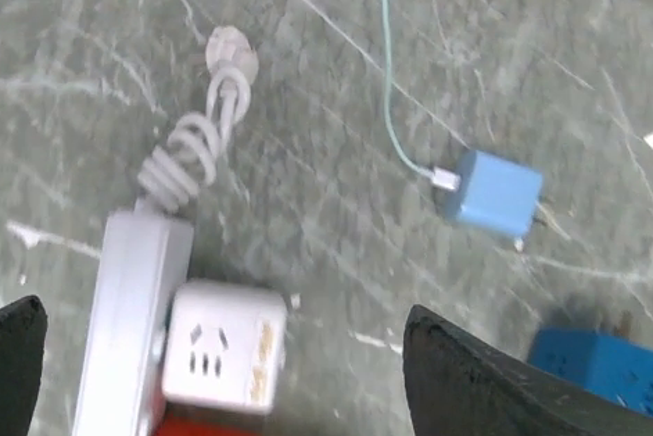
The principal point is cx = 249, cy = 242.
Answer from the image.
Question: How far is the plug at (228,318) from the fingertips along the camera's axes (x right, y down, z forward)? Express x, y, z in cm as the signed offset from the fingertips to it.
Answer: (-0.4, 2.0, 15.0)

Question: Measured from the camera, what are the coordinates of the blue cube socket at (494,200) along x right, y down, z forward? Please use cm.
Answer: (13.9, -2.4, 34.0)

